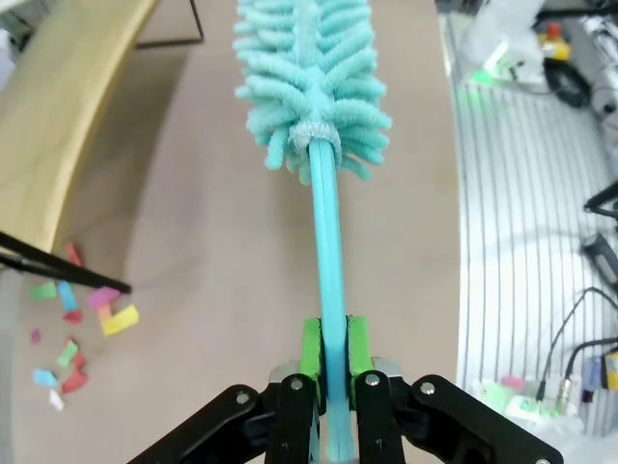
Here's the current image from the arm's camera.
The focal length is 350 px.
Q: Quick one: depth of the spot at pixel <72, 297> in millimeters? A rough figure will do. Use a full sentence.
A: The camera is separated from the spot at pixel <72, 297> by 379 mm.
Q: How much distance lies between the spot at pixel <68, 36> and the spot at pixel <72, 297>, point to point in millimeters? A rough figure will do. Use a full sentence.
A: The distance from the spot at pixel <68, 36> to the spot at pixel <72, 297> is 335 mm.
Q: Let me know the depth of the spot at pixel <568, 305>. Use millimeters. A rough figure will do. Use a full sentence.
A: By my estimate, the spot at pixel <568, 305> is 523 mm from the camera.
Q: is the spot at pixel <433, 198> closer than 1000 mm to the camera
Answer yes or no.
A: Yes
Q: please estimate depth for the spot at pixel <375, 192>
Use millimeters. A rough figure will do. Use a full sentence.
A: The distance between the camera and the spot at pixel <375, 192> comes out to 424 mm.
Q: Depth ordering question: the spot at pixel <272, 304> in front of the spot at pixel <507, 102> relative to the camera? Answer yes or no.
A: Yes
Q: Tell me how far into the scene the spot at pixel <68, 36> sits, measured from the camera. Use millimeters. A rough figure will do. Use a full sentence.
A: The spot at pixel <68, 36> appears at a camera distance of 302 mm.
